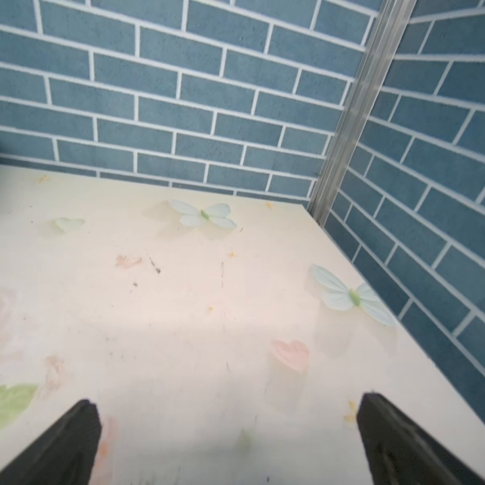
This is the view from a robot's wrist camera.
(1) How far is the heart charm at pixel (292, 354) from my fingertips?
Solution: 0.172 m
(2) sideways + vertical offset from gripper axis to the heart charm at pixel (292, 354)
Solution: 0.063 m to the right / 0.103 m down
